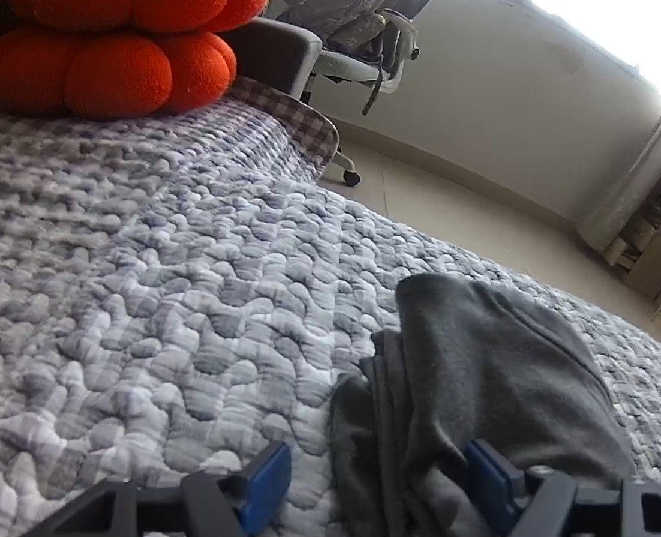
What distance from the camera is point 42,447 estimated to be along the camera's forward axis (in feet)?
0.42

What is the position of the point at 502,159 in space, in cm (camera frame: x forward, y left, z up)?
(225.1, -90.2, 61.3)

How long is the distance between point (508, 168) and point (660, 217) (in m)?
0.91

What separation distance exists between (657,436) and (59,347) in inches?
15.44

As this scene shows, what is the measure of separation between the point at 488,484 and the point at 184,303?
0.544 ft

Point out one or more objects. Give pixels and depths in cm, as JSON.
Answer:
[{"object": "dark grey garment", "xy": [475, 390], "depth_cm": 16.0}]

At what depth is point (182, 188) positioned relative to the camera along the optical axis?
0.33 m

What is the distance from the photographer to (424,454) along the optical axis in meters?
0.14

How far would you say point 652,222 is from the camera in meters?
2.02

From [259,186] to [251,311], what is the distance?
0.16 m

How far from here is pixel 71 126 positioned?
0.41 metres

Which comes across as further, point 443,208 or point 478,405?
point 443,208

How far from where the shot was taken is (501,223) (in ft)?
6.66

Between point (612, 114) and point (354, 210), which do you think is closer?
point (354, 210)

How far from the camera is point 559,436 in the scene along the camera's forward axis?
139 millimetres

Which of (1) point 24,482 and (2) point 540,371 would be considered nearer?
(1) point 24,482

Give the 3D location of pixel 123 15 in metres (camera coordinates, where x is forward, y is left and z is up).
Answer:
(0.415, 0.239, 0.298)

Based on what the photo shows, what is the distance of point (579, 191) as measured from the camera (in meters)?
2.26
